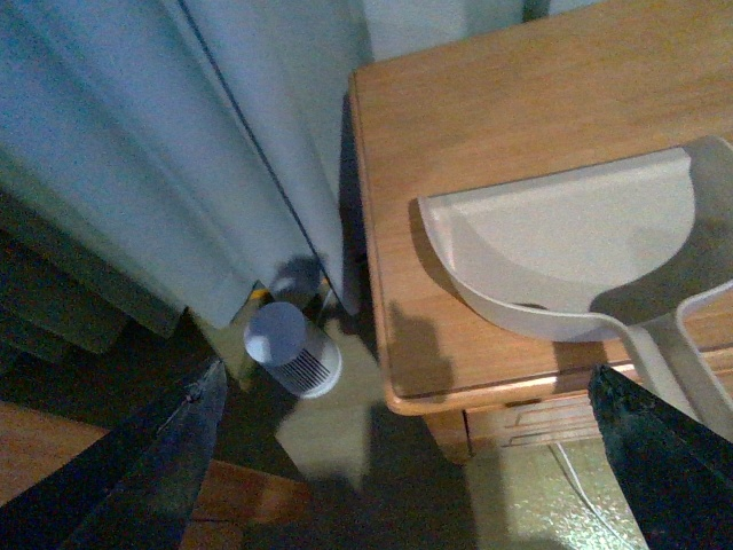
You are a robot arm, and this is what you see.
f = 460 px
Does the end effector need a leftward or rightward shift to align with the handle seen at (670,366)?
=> right
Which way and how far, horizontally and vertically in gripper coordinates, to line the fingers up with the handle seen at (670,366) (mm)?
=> right 157 mm / down 94 mm
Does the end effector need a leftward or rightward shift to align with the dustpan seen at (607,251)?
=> right
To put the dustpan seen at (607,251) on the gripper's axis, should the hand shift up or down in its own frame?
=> down
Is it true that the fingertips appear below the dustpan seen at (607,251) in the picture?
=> yes
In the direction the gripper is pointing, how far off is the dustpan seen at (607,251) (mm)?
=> 240 mm
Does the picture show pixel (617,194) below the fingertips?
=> no
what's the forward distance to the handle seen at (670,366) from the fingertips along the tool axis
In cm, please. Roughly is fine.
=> 11 cm
